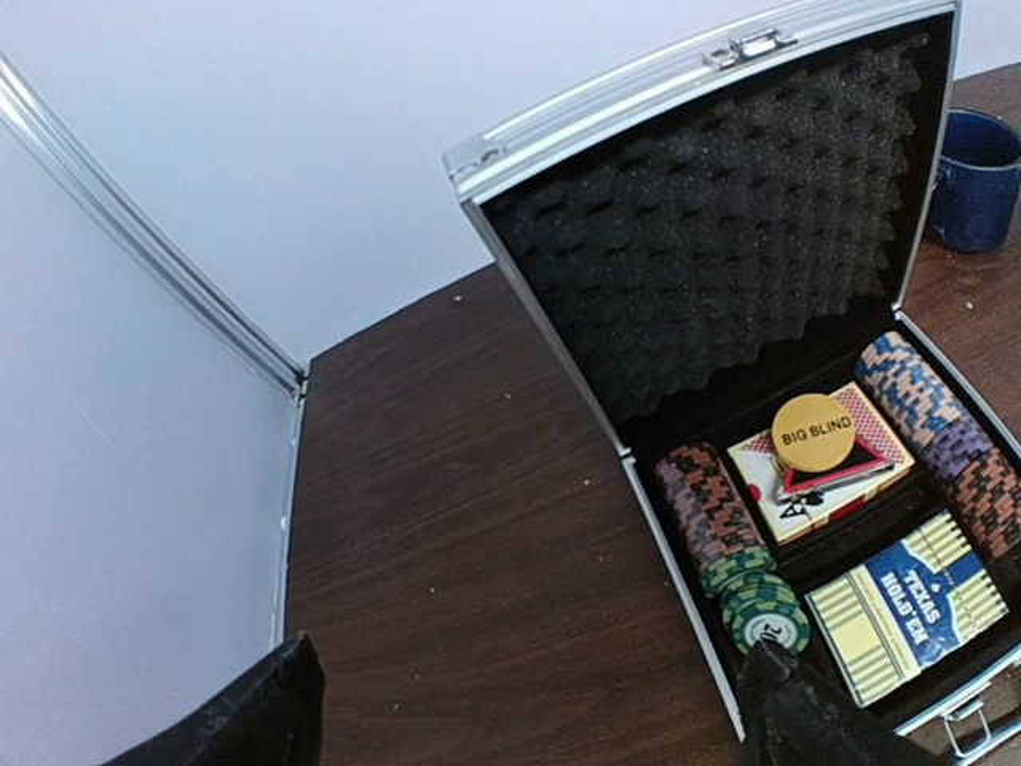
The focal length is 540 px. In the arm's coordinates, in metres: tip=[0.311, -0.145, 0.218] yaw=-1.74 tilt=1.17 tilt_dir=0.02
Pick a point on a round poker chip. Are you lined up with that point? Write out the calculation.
Round poker chip: pixel (777, 621)
Going straight down, the gripper lands at: (684, 735)
Offset right in the picture ≈ 0.056 m
Offset up in the picture ≈ 0.045 m
Picture right, in the arm's axes = (cos(yaw), sin(yaw)) = (cos(-1.74), sin(-1.74)) = (-0.168, -0.986)
Picture up, in the arm's axes = (-sin(yaw), cos(yaw)) = (0.986, -0.168)
Move = offset right × picture right + offset up × picture up = 0.056 × (-0.168, -0.986) + 0.045 × (0.986, -0.168) = (0.035, -0.063) m
Target = tip + move = (0.311, -0.145) + (0.035, -0.063) = (0.346, -0.208) m
Distance to move = √(0.035² + (-0.063)²) = 0.072 m
Lined up (within 0.02 m)? 0.072 ≥ 0.02, so no
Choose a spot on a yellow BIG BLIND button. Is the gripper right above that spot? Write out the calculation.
Yellow BIG BLIND button: pixel (814, 426)
Going straight down, the gripper lands at: (684, 735)
Offset right in the picture ≈ 0.100 m
Offset up in the picture ≈ 0.141 m
Picture right, in the arm's axes = (cos(yaw), sin(yaw)) = (cos(-1.74), sin(-1.74)) = (-0.168, -0.986)
Picture up, in the arm's axes = (-sin(yaw), cos(yaw)) = (0.986, -0.168)
Move = offset right × picture right + offset up × picture up = 0.100 × (-0.168, -0.986) + 0.141 × (0.986, -0.168) = (0.122, -0.122) m
Target = tip + move = (0.311, -0.145) + (0.122, -0.122) = (0.433, -0.267) m
Distance to move = √(0.122² + (-0.122)²) = 0.173 m
Lined up (within 0.02 m)? 0.173 ≥ 0.02, so no
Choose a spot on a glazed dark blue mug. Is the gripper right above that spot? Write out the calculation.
Glazed dark blue mug: pixel (973, 206)
Going straight down, the gripper lands at: (684, 735)
Offset right in the picture ≈ 0.284 m
Offset up in the picture ≈ 0.265 m
Picture right, in the arm's axes = (cos(yaw), sin(yaw)) = (cos(-1.74), sin(-1.74)) = (-0.168, -0.986)
Picture up, in the arm's axes = (-sin(yaw), cos(yaw)) = (0.986, -0.168)
Move = offset right × picture right + offset up × picture up = 0.284 × (-0.168, -0.986) + 0.265 × (0.986, -0.168) = (0.214, -0.325) m
Target = tip + move = (0.311, -0.145) + (0.214, -0.325) = (0.525, -0.470) m
Distance to move = √(0.214² + (-0.325)²) = 0.389 m
Lined up (within 0.02 m)? 0.389 ≥ 0.02, so no
